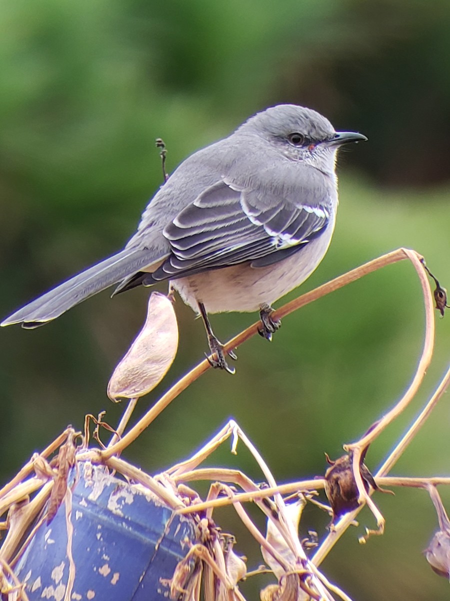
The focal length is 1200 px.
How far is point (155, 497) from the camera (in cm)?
56.3
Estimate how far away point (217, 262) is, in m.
0.833
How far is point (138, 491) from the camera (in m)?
0.563
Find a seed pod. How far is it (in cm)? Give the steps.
Location: (147, 352)
Edges: (117, 401), (171, 301)
Apparent span = √((171 - 117)² + (401 - 301)²) = 114 px
Actual span ≈ 5.3 cm
Distance = focal length · actual span / apparent span = 1200 · 5.3 / 114 = 55.8 cm
